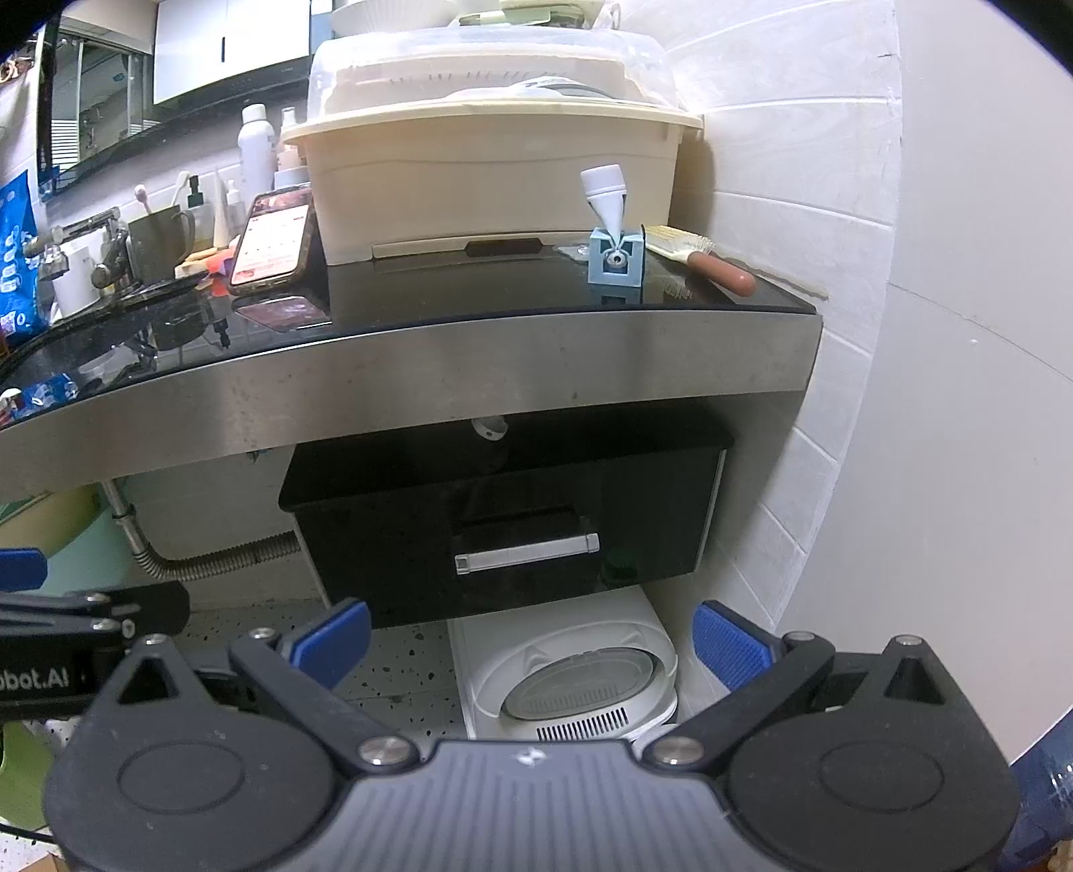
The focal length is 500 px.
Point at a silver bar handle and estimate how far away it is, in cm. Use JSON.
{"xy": [527, 554], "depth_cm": 48.4}
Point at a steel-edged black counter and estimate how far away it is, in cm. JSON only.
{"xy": [470, 363], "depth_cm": 31.2}
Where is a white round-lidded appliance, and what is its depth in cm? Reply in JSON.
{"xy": [577, 678], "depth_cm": 65.2}
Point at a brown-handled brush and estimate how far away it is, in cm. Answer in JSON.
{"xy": [705, 259], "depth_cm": 36.8}
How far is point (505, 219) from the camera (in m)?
0.450
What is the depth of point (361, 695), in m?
0.882
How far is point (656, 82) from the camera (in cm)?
43.5
